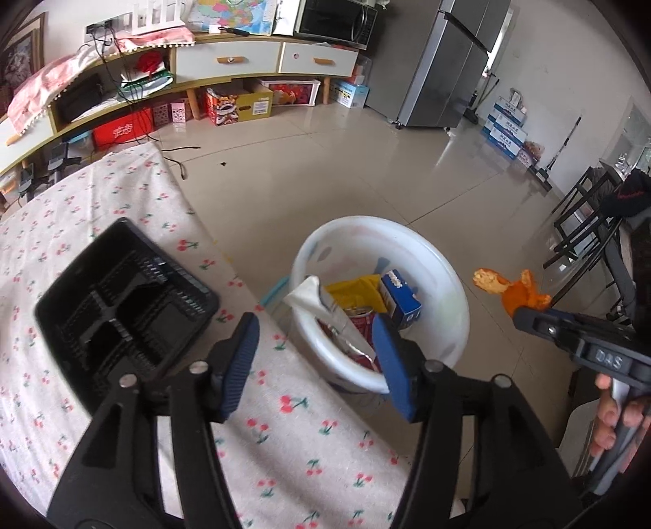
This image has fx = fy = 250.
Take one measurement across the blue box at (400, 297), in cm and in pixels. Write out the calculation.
True size ≈ 3.5 cm
Edges: (386, 307), (411, 290)
Size in the image = √((411 − 386)² + (307 − 290)²) = 30 px
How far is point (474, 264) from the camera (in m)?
0.750
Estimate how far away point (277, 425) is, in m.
0.131
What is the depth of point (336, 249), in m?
0.291
